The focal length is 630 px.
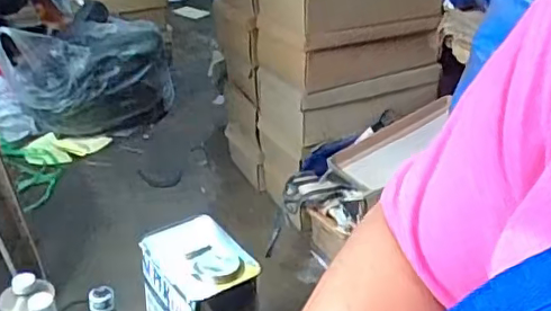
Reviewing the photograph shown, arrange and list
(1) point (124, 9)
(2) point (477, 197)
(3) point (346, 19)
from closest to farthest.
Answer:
1. (2) point (477, 197)
2. (3) point (346, 19)
3. (1) point (124, 9)

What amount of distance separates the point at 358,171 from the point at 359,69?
186mm

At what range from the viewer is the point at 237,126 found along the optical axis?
1.401m

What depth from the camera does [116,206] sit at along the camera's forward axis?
1338 millimetres

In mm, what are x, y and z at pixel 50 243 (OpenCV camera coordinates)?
(-419, 163, 1203)

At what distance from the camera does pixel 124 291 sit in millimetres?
1176

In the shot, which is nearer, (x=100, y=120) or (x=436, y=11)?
(x=436, y=11)

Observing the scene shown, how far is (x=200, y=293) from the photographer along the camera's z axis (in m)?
0.785

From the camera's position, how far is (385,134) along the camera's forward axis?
1185mm

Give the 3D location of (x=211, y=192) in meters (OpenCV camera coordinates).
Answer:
(-0.142, 0.081, 1.430)

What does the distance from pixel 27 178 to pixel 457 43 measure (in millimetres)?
945

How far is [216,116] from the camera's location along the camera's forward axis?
1.786 metres

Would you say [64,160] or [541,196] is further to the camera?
[64,160]

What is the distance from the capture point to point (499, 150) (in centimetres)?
25.1

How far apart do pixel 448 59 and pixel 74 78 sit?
0.856 m

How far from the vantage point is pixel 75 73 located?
149.0cm

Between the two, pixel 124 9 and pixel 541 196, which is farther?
pixel 124 9

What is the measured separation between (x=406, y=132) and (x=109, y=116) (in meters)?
0.760

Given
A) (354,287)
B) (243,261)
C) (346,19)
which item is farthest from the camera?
(346,19)

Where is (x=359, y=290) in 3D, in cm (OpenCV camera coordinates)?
(4.3, 6.9, 32.9)

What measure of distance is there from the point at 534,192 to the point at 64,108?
1430mm

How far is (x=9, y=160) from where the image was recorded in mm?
1462

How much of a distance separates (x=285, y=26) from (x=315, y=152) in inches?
9.50
